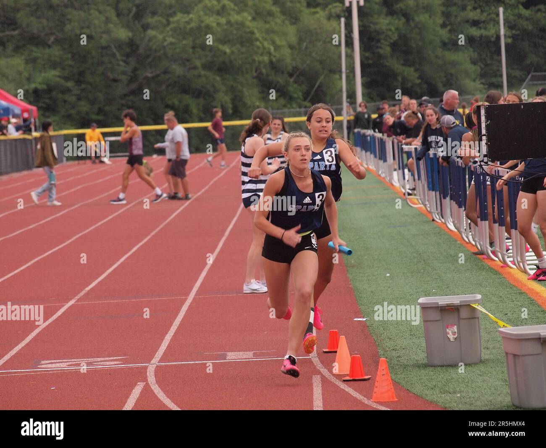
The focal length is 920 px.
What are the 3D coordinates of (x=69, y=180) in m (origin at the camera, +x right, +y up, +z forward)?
(-7.15, 1.54, 32.44)

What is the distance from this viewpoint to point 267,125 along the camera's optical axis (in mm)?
10352

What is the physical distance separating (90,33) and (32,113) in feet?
52.1

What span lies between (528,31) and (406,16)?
9435 mm

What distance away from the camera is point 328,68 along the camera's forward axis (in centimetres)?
6494

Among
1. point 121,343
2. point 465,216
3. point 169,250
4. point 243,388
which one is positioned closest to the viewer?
point 243,388

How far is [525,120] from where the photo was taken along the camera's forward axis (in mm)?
8039

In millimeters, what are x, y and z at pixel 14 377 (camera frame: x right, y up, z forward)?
(-2183, -1291, 7777)

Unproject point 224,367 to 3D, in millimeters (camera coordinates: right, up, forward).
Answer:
(-401, -1189, 7672)

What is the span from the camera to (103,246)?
1589cm

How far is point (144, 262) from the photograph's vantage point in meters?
14.0

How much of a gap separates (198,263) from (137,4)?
4462cm

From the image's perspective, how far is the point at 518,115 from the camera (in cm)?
803

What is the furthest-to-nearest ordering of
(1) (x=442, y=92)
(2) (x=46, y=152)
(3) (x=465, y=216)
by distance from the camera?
(1) (x=442, y=92), (2) (x=46, y=152), (3) (x=465, y=216)

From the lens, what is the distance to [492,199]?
37.2 ft

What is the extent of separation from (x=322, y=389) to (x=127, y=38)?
47.3 metres

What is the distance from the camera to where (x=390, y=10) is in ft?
240

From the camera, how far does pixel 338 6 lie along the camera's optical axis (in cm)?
6756

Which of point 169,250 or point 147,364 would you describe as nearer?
point 147,364

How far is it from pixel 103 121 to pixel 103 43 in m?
4.74

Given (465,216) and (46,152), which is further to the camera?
(46,152)

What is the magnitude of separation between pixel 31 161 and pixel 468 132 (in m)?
28.9

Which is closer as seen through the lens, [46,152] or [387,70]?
[46,152]
